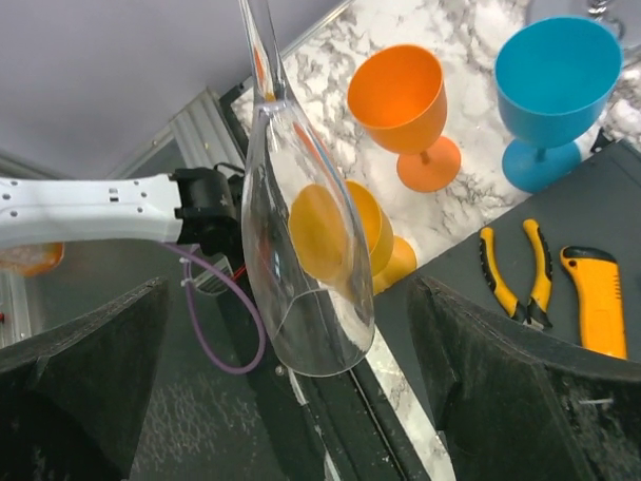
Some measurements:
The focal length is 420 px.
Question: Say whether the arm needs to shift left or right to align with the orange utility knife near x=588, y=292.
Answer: right

